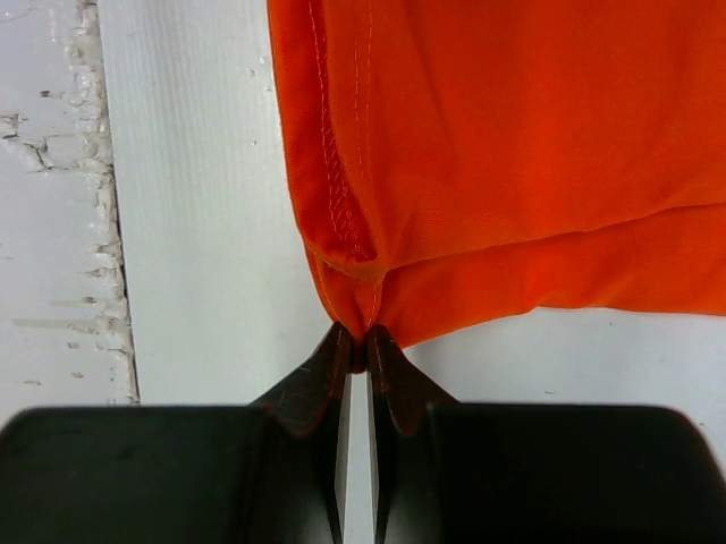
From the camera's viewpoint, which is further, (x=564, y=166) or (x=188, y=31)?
(x=188, y=31)

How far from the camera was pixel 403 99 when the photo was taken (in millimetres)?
174

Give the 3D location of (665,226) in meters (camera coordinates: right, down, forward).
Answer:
(0.127, -0.018, 0.183)

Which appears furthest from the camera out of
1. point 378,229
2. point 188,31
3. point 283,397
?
point 188,31

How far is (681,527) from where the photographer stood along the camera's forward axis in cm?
2.8

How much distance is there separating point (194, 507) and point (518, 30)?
0.190 meters

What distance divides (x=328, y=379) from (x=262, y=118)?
6.14 inches

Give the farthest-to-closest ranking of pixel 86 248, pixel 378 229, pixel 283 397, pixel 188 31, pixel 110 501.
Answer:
pixel 86 248 → pixel 188 31 → pixel 378 229 → pixel 283 397 → pixel 110 501

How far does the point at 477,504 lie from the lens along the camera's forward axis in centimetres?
3.3

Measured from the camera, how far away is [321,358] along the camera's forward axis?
108mm

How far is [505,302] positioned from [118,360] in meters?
0.209

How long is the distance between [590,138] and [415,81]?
7.3cm

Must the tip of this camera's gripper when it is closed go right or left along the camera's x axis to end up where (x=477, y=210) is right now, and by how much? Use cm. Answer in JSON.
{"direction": "right", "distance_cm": 4.8}

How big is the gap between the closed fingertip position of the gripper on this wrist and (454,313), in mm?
64

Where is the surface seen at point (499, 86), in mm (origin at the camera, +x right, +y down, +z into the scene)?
(55, -72, 175)

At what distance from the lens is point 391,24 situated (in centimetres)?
17.0

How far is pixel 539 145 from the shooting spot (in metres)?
0.178

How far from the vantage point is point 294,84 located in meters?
0.159

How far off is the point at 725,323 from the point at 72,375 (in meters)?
0.334

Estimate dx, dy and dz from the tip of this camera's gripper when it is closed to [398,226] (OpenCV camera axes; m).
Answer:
(0.016, -0.038, 0.028)

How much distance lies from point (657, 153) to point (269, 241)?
17.3 centimetres

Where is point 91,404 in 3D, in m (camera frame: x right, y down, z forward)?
(-0.155, 0.078, 0.256)

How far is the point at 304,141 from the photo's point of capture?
160 mm

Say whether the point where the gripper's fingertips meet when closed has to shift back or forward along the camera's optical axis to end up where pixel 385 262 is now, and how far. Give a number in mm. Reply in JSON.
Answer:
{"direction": "forward", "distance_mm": 21}

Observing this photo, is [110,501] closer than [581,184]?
Yes

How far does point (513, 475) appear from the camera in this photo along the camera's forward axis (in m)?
0.030
